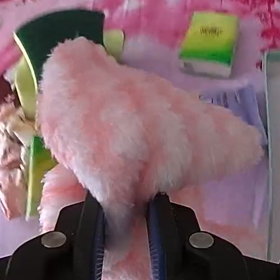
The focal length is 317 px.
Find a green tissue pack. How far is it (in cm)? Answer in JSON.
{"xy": [207, 42], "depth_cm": 26.9}
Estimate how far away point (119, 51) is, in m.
0.316
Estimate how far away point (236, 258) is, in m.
0.068
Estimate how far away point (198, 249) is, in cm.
7.3
